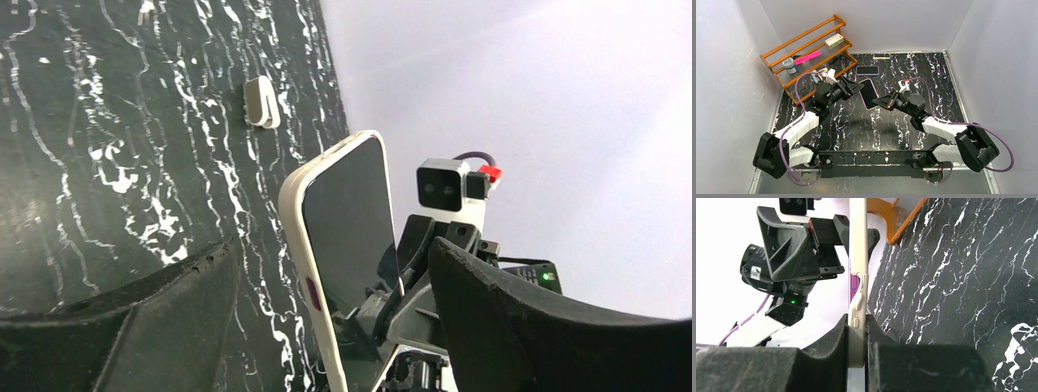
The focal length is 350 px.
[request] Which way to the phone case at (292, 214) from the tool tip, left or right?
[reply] Left
